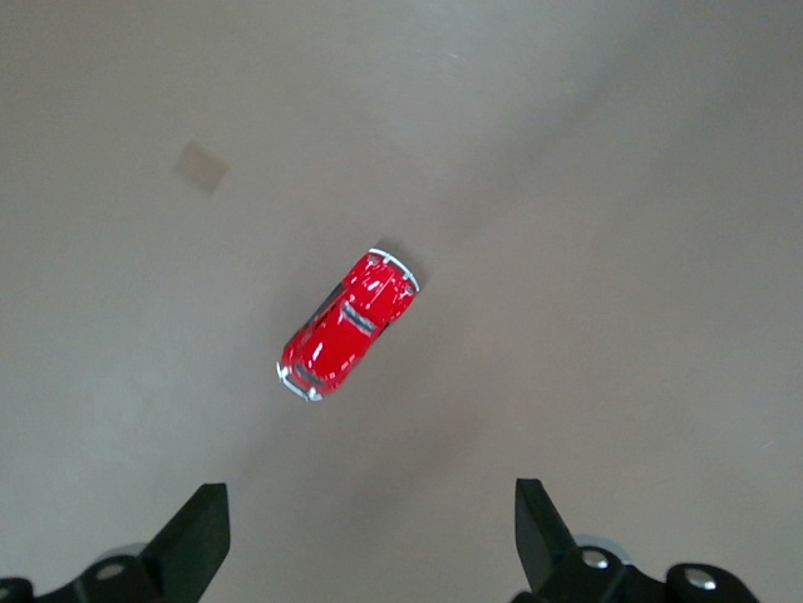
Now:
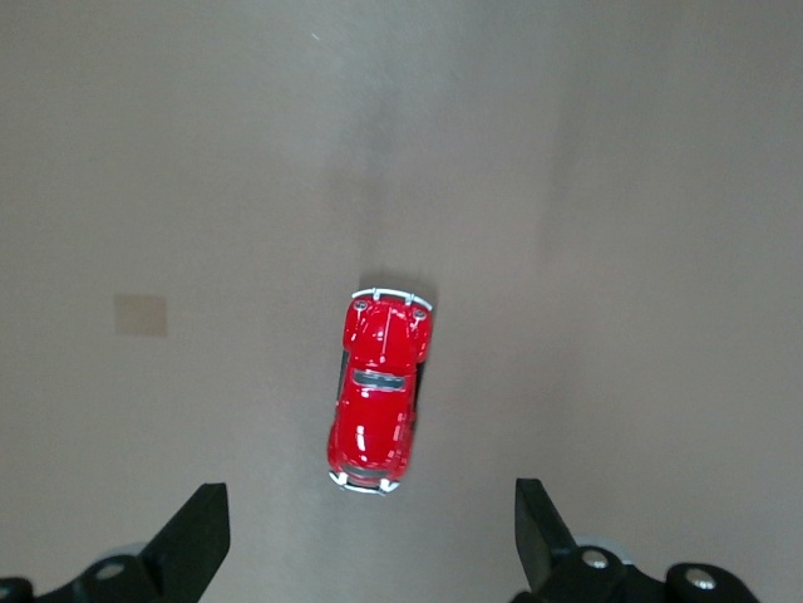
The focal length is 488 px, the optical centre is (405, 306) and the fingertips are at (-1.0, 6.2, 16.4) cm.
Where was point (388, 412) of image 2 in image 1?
[349, 345]
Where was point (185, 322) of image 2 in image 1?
[231, 194]
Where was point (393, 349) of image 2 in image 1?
[378, 304]
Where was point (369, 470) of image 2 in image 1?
[311, 376]
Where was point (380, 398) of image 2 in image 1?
[350, 332]
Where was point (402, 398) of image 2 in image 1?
[364, 341]
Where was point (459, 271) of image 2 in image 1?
[450, 276]
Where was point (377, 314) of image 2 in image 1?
[379, 273]
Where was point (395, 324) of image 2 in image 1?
[389, 288]
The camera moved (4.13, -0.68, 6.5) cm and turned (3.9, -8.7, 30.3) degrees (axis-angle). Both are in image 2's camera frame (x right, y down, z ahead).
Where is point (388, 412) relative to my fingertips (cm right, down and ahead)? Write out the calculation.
Same point in image 1: (349, 345)
Lens distortion: small
Without the rotation = (349, 345) rotated by (-3.9, 8.7, -30.3) degrees = (456, 381)
Disparity in x = 456 − 388 = 68 px
Pixels from centre = 456 − 405 = 51 px
Depth = (focal length × move right − pixels from centre × move ahead) / disparity = (488 × 4.13 − 51 × 6.5) / 68 = (2015.44 − 331.5) / 68 = 1683.94 / 68 = 24.8 cm
Right of the camera = (x − centre x) × depth / focal length = (388 − 405) × 24.8 / 488 = -0.9 cm
Down from the camera = (y − centre y) × depth / focal length = (412 − 306) × 24.8 / 488 = 5.4 cm
Offset = (right, down, depth) − fingertips = (-0.9, 5.4, 24.8) − (-1.0, 6.2, 16.4) = (0.1, -0.8, 8.4) cm
Would the fingertips close on that exact spot? no
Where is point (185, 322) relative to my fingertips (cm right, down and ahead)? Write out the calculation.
Same point in image 1: (231, 194)
Lens distortion: small
Without the rotation = (231, 194) rotated by (-3.9, 8.7, -30.3) degrees = (286, 310)
Disparity in x = 286 − 185 = 101 px
Pixels from centre = 286 − 405 = -119 px
Depth = (focal length × move right − pixels from centre × move ahead) / disparity = (488 × 4.13 − (-119) × 6.5) / 101 = (2015.44 − (-773.5)) / 101 = 2788.94 / 101 = 27.6 cm
Right of the camera ≈ -12.6 cm
Down from the camera ≈ 0.9 cm
Offset = (right, down, depth) − fingertips = (-12.6, 0.9, 27.6) − (-1.0, 6.2, 16.4) = (-11.6, -5.3, 11.2) cm
Would the fingertips close on that exact spot? no
